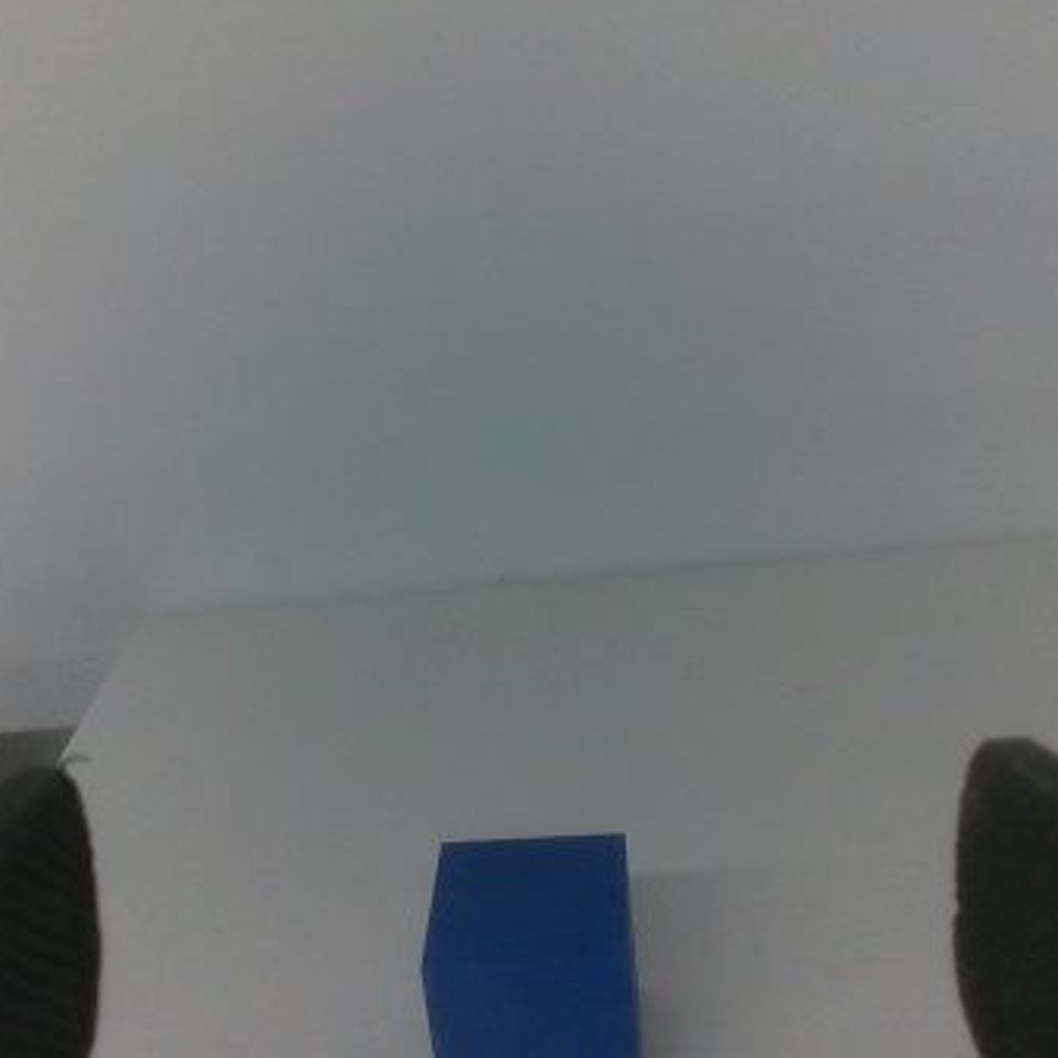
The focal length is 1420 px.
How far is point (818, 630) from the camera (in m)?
0.58
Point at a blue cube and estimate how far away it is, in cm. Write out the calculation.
Position in the image: (530, 978)
Endpoints: (422, 954), (632, 945)
Apparent span = √((632 - 422)² + (954 - 945)²) = 210 px
Actual span ≈ 5.0 cm
Depth = focal length × actual span / apparent span = 1420 × 5.0 / 210 = 33.8 cm
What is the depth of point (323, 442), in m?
0.63
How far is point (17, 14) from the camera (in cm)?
56.1
